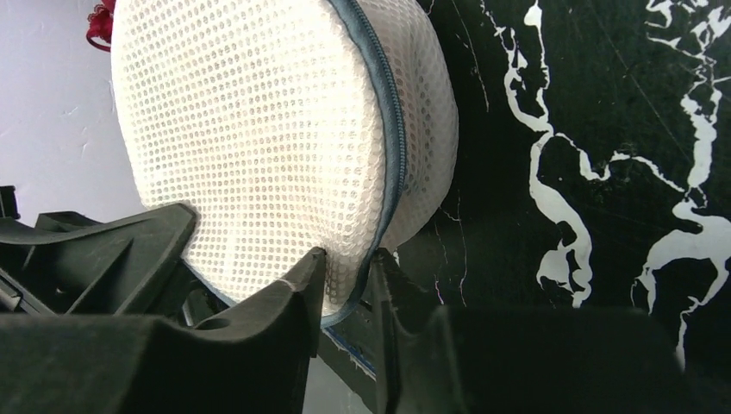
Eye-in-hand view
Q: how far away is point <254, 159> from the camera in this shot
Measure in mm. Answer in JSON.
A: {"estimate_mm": 161}
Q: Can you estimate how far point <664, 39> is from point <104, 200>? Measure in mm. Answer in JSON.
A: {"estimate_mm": 809}
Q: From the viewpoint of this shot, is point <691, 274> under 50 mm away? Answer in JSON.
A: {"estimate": false}
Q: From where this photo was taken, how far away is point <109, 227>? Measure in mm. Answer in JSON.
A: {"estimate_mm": 189}
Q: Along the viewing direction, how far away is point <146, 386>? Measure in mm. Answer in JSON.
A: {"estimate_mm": 31}
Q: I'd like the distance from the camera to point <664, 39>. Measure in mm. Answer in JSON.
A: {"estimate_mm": 105}
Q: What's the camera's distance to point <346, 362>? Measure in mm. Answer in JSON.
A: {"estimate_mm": 392}
